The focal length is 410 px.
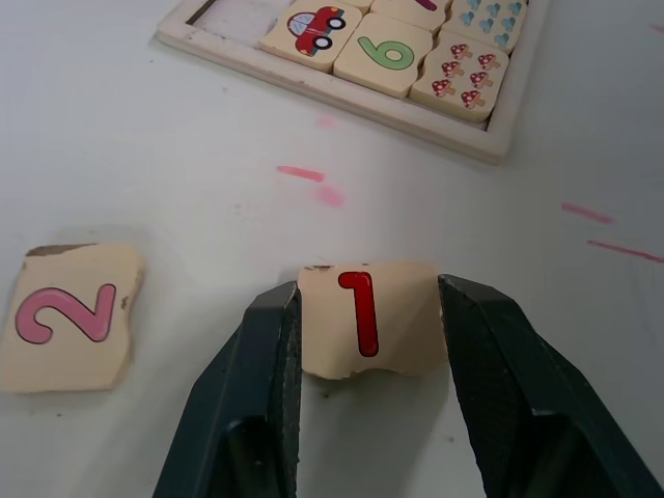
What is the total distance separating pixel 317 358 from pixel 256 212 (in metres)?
0.045

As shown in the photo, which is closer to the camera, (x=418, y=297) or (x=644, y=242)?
(x=418, y=297)

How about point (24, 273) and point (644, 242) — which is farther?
point (644, 242)

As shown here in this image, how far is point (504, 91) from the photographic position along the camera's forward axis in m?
0.145

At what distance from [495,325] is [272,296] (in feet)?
0.149

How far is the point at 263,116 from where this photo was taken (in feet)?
0.433

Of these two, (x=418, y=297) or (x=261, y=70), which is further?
(x=261, y=70)

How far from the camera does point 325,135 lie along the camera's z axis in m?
0.131

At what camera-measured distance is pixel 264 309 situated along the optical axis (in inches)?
3.13

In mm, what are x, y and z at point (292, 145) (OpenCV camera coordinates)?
(-13, -32, 128)

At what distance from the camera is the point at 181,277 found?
105mm

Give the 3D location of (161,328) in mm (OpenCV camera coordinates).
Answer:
(-41, 19, 99)

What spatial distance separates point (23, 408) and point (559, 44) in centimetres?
21.3

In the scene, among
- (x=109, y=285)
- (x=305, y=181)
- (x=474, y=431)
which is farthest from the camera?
(x=305, y=181)

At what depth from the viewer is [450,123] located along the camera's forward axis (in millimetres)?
134

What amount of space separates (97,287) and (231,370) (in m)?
0.054

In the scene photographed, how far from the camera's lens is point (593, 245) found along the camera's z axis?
12.2 centimetres

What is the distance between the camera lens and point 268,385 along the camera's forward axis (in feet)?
0.201

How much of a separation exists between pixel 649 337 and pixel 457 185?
0.221ft

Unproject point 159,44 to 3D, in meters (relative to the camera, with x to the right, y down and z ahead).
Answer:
(-0.061, -0.072, 0.142)

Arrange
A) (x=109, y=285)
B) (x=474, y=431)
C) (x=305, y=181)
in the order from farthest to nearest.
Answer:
(x=305, y=181), (x=109, y=285), (x=474, y=431)

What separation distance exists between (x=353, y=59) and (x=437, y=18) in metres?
0.043

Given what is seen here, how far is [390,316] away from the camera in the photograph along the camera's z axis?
99 millimetres
